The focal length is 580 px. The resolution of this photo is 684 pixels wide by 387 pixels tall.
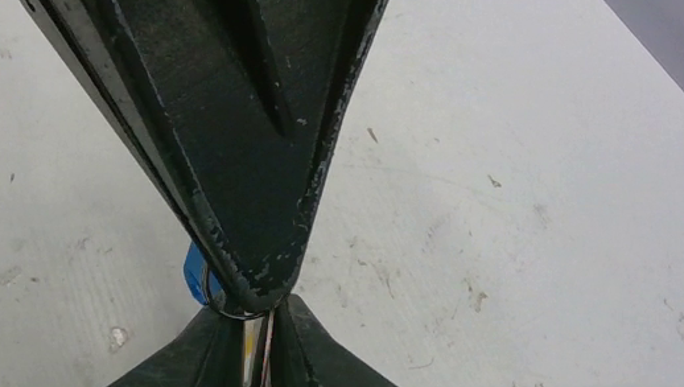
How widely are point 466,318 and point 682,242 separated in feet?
0.713

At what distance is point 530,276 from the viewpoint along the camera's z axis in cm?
37.7

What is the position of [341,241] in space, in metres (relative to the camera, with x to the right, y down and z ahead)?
(-0.001, 0.028, 0.335)

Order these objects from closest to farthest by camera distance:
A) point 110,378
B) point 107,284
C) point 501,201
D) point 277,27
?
point 277,27 < point 110,378 < point 107,284 < point 501,201

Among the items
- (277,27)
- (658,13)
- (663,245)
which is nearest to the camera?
(277,27)

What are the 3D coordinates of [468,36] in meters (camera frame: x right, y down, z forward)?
(0.102, -0.129, 0.502)

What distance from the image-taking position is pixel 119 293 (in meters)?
0.265

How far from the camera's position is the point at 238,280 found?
108mm

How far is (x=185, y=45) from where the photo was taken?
84mm

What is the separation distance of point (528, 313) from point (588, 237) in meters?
0.093

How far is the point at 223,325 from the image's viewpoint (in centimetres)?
11.3

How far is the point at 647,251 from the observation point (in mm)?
435

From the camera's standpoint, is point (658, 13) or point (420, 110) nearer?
point (420, 110)

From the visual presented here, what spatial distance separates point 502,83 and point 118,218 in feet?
1.069

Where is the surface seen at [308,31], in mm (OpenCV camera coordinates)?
(-6, -26, 96)

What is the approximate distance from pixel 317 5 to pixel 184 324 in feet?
0.692

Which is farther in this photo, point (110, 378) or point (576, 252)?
point (576, 252)

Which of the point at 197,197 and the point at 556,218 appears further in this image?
the point at 556,218

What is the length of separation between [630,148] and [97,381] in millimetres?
444

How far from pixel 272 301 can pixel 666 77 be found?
1.917 ft

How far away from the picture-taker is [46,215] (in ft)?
0.894

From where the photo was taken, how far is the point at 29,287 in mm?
250

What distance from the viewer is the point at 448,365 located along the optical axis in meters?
0.317
